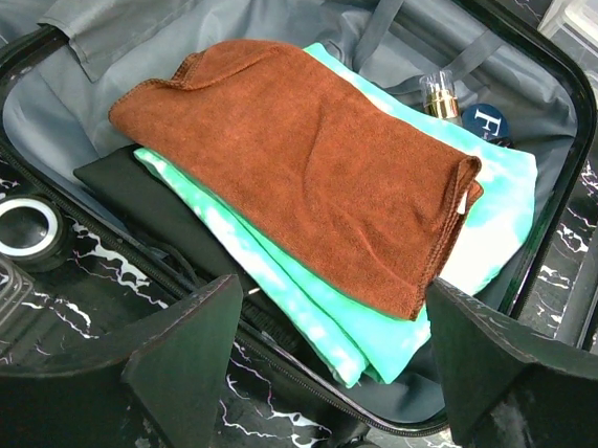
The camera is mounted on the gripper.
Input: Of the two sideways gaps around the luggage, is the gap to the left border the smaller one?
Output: no
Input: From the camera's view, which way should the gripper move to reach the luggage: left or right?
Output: right
